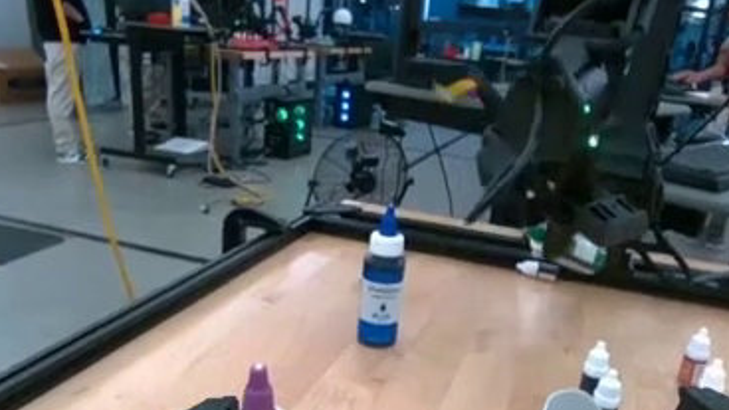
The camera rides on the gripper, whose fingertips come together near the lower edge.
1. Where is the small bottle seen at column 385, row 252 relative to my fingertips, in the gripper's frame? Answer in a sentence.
The TCP reaches the small bottle seen at column 385, row 252 after a tool-frame translation of 18 mm left, 82 mm down and 377 mm forward.
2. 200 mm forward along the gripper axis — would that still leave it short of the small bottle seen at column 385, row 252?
Yes.
